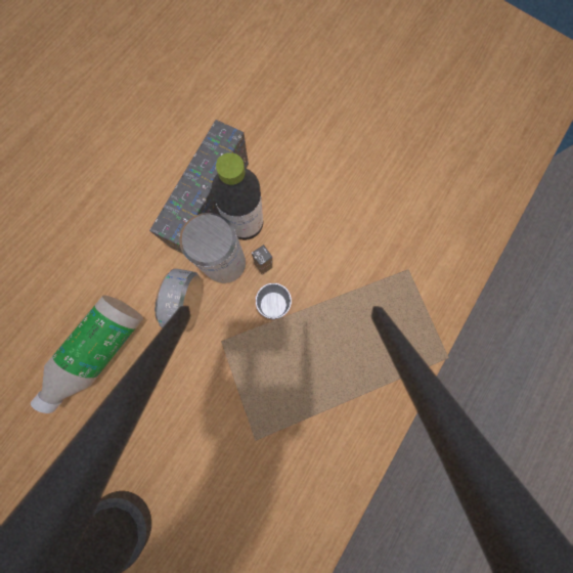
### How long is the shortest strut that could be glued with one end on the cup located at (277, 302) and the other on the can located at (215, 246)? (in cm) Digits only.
4.5

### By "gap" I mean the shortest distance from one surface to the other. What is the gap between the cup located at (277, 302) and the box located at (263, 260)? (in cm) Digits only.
2.7

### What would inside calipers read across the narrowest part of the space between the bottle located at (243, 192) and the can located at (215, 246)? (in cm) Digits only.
1.2

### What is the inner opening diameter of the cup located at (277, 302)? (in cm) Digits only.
4.5

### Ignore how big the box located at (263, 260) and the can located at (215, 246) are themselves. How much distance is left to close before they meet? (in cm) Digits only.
1.4

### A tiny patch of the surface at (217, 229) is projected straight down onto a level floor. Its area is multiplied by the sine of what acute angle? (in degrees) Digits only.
90

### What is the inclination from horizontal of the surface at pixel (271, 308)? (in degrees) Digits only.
0

